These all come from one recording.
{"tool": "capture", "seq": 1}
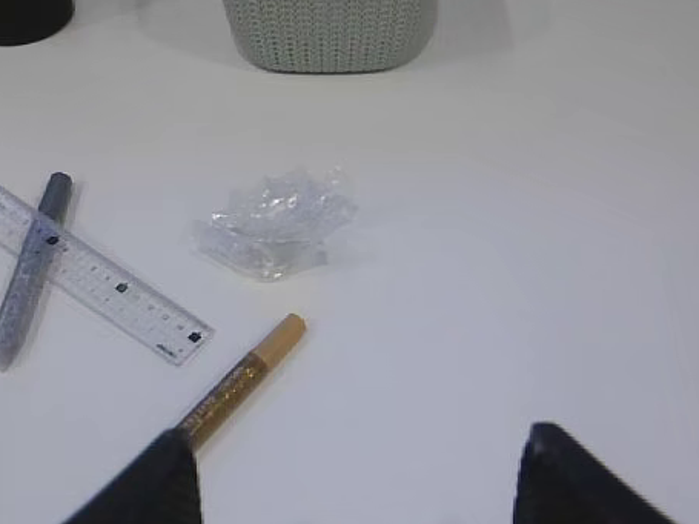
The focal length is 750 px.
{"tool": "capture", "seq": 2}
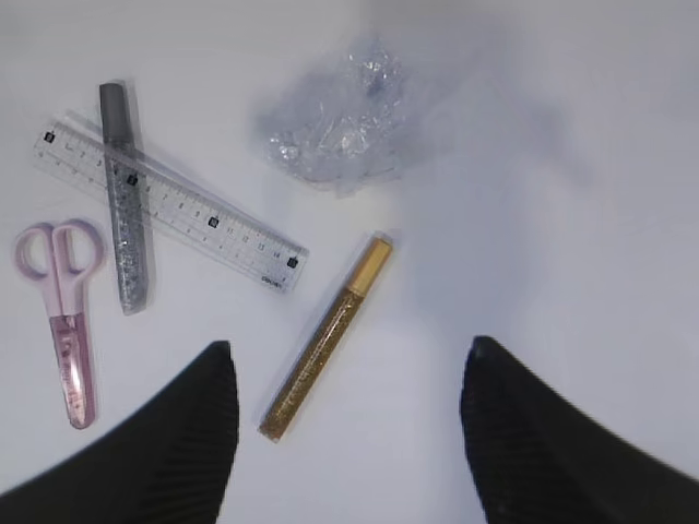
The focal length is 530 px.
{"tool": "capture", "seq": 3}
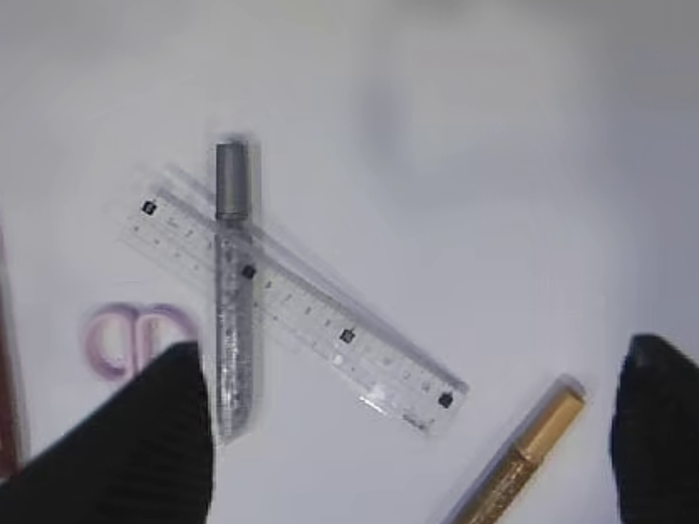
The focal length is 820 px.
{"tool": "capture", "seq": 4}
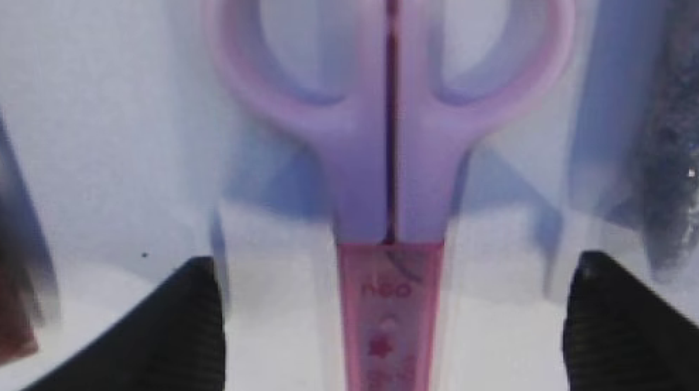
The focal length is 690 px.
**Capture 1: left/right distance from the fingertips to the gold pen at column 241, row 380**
0.052 metres to the left.

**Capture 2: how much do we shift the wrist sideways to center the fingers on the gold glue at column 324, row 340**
0.010 metres to the left.

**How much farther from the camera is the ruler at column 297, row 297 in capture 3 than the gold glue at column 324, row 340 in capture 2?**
0.056 metres.

